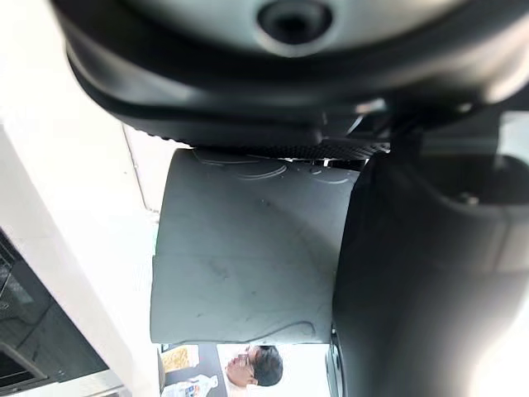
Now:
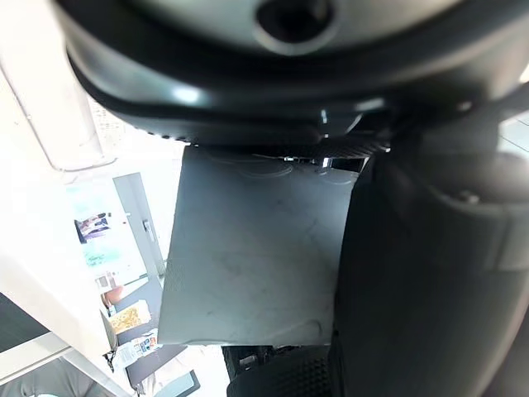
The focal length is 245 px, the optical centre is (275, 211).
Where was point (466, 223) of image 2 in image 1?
on the gripper
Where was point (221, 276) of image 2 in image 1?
moved
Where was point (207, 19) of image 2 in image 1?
moved
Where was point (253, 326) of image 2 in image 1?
moved
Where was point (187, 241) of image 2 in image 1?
moved
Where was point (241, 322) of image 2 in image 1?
moved
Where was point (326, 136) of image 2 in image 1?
on the gripper
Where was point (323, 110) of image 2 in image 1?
on the gripper
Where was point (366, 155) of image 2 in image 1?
on the gripper
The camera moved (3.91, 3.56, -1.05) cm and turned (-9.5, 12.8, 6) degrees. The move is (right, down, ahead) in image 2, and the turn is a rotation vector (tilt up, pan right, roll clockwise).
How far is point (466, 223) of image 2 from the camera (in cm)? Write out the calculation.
Same point in image 1: it moves with the camera, so can't triangulate
Depth by eye ≈ 4.0 cm
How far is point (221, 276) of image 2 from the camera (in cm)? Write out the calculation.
Same point in image 1: it moved, so can't triangulate
Depth by eye ≈ 6.8 cm
